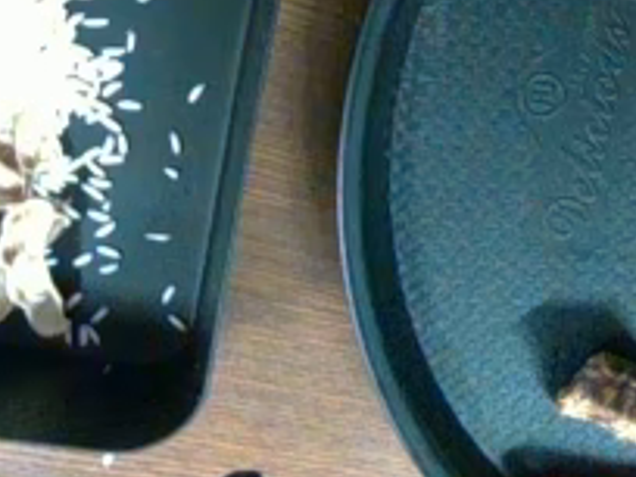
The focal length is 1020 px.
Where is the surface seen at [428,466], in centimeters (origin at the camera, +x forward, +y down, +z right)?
(33.0, 7.3, 3.6)

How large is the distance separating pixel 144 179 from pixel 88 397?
0.220ft

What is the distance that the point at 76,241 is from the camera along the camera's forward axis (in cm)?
32.9

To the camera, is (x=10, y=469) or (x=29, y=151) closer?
(x=29, y=151)

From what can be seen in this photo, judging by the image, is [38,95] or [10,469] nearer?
[38,95]

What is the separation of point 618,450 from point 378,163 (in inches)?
5.33

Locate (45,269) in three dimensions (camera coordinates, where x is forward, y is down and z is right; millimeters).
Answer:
(328, 8, -78)

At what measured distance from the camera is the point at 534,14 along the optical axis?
0.300 m

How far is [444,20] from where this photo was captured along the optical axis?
301 mm

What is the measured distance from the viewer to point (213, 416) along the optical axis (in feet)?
1.151

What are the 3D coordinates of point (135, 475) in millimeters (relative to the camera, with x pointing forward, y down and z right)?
(358, 77, -57)

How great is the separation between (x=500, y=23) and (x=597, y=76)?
35mm

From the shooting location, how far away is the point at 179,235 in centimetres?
32.8

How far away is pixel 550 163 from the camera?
0.316m

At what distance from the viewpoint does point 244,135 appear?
0.308m

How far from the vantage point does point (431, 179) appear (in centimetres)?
31.9

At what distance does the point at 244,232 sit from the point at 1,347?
8.0cm

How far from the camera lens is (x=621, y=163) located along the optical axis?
0.315 metres

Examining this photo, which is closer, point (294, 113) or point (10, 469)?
point (294, 113)

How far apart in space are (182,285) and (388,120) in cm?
8.3

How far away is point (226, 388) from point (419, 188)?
0.092 m
